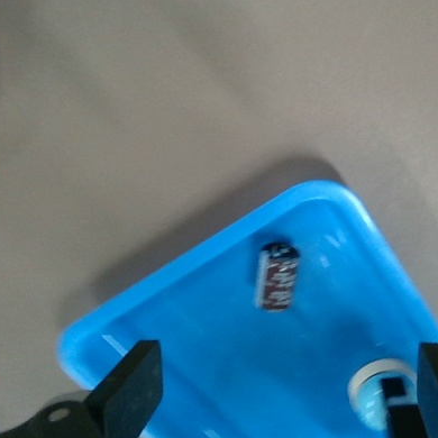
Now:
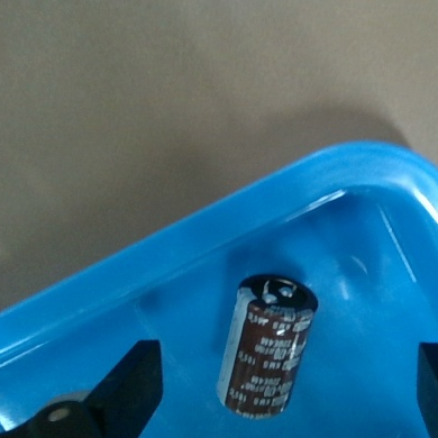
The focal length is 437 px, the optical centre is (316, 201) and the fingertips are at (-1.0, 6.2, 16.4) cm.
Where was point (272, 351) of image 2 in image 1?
[280, 279]
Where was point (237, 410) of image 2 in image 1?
[265, 309]
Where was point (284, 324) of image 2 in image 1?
[285, 265]
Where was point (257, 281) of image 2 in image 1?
[269, 246]
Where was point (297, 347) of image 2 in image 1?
[292, 276]
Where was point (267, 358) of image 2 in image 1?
[278, 282]
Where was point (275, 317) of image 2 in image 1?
[280, 262]
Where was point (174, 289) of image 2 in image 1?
[227, 255]
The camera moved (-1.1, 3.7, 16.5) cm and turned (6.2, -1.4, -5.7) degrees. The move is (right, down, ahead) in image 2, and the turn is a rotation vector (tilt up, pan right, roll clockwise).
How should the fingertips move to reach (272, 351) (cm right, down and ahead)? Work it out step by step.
Same point in image 1: (280, 279)
Lens distortion: small, but the parallax is too slight for a reliable depth
Estimated depth ≈ 15.2 cm
Right of the camera = (x - centre x) × depth / focal length = (272 - 316) × 15.2 / 437 = -1.5 cm
Down from the camera = (y - centre y) × depth / focal length = (351 - 201) × 15.2 / 437 = 5.2 cm
From the fingertips = (right, down, depth) - fingertips = (-1.5, 5.2, 15.2) - (-1.0, 6.2, 16.4) = (-0.5, -1.0, -1.2) cm
Between the fingers? maybe
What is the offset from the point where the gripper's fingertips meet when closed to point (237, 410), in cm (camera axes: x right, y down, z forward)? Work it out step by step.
Same point in image 1: (265, 309)
Lens distortion: small
Without the rotation = (265, 309) rotated by (-6.2, 1.4, 5.7) degrees = (261, 355)
Parallax in y = 355 - 410 = -55 px
Pixels from centre = 355 - 201 = 154 px
Depth = (focal length × move down - pixels from centre × move ahead) / parallax = (437 × 3.7 - 154 × 16.5) / (-55) = (1616.9 - 2541) / (-55) = -924.1 / (-55) = 16.8 cm
Right of the camera = (x - centre x) × depth / focal length = (237 - 316) × 16.8 / 437 = -3.0 cm
Down from the camera = (y - centre y) × depth / focal length = (410 - 201) × 16.8 / 437 = 8.0 cm
From the fingertips = (right, down, depth) - fingertips = (-3.0, 8.0, 16.8) - (-1.0, 6.2, 16.4) = (-2.0, 1.8, 0.4) cm
Between the fingers? no
